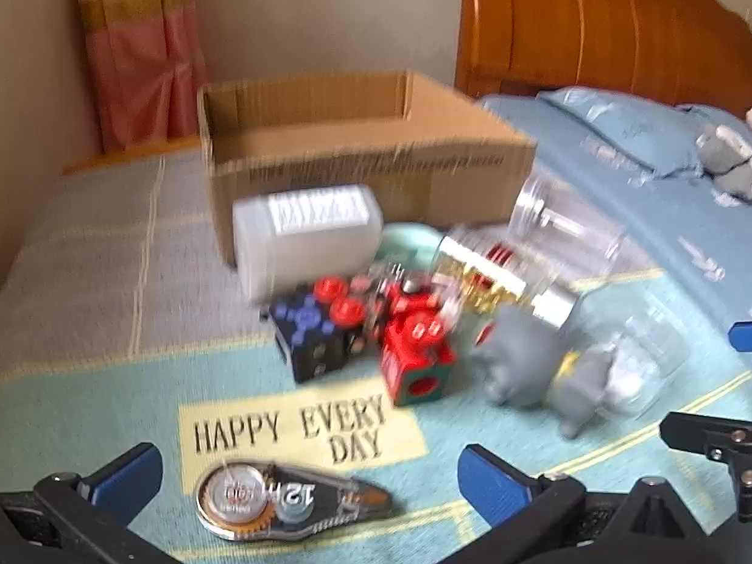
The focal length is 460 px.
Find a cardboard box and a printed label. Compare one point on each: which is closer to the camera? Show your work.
Cardboard box: pixel (436, 158), depth ≈ 29.3 cm
Printed label: pixel (347, 427), depth ≈ 22.6 cm
Compare the depths: 22.6 < 29.3
Answer: printed label
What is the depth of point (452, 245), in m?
0.274
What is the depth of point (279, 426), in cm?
22.7
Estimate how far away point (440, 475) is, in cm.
20.4
